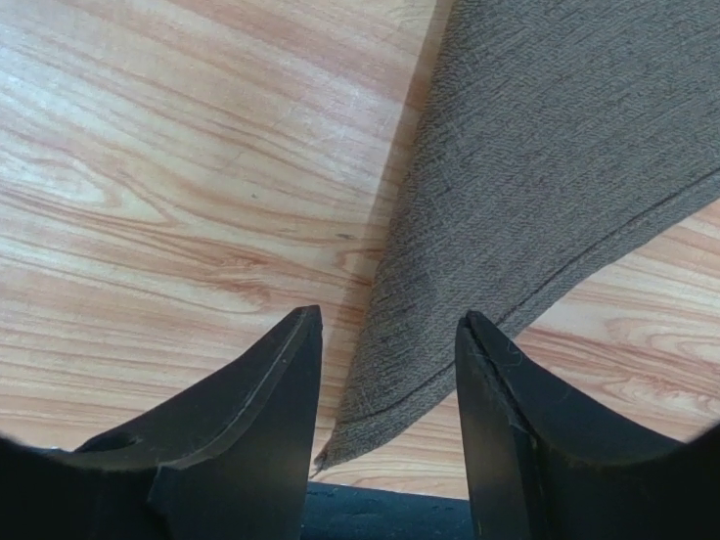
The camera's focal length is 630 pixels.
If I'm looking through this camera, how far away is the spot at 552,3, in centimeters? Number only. 17.2
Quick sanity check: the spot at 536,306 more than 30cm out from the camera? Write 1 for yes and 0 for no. 0
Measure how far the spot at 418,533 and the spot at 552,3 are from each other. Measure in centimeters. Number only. 18.2
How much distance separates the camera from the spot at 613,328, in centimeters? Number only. 21.8
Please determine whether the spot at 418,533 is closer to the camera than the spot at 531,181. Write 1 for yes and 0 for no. 0
